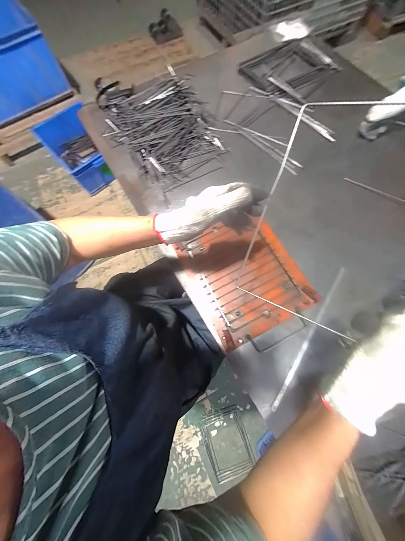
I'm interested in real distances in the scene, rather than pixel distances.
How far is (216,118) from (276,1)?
1605 millimetres

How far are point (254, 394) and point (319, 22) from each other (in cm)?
270.2

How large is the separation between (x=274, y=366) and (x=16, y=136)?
7.353ft

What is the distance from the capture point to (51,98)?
1.513m

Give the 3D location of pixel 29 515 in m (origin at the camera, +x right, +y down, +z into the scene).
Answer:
(-0.104, 0.147, 0.113)

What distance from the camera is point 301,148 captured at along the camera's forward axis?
57.1cm

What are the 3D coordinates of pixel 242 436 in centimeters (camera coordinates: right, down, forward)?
(19.7, 81.0, 91.9)

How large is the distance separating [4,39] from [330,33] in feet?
8.251

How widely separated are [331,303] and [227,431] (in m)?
0.960

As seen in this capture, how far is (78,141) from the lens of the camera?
56.28 inches

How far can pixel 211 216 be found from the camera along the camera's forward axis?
264 mm

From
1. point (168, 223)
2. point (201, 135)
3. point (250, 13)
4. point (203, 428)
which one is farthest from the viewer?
point (250, 13)

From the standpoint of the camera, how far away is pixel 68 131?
1417 mm

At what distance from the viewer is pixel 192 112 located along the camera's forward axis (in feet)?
1.923

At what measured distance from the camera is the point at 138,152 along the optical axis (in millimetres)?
551

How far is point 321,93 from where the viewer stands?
2.157 feet

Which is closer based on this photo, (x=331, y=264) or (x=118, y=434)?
(x=118, y=434)

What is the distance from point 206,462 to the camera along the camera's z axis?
35.24 inches

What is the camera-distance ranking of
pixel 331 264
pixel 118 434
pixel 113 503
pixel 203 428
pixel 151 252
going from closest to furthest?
pixel 113 503, pixel 118 434, pixel 331 264, pixel 203 428, pixel 151 252

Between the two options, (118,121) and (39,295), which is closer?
(39,295)

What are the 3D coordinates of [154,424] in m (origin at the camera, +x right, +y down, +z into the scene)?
(-0.059, 0.189, 0.230)

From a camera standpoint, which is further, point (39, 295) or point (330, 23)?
point (330, 23)

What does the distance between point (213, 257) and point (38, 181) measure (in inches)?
68.61
